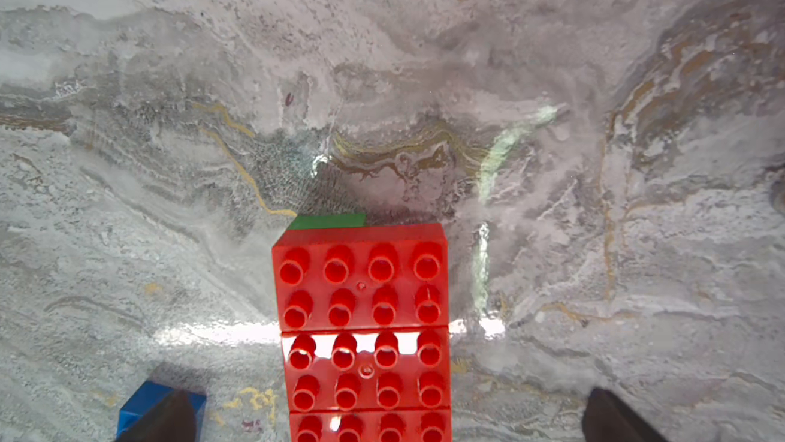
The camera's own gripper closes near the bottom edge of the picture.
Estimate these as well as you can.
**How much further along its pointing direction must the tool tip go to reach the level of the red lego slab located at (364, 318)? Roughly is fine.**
About 0.05 metres, forward only.

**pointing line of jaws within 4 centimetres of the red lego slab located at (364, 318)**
Yes

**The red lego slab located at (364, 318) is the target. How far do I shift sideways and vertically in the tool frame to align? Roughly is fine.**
Move the gripper 0.01 metres left and 0.02 metres down.

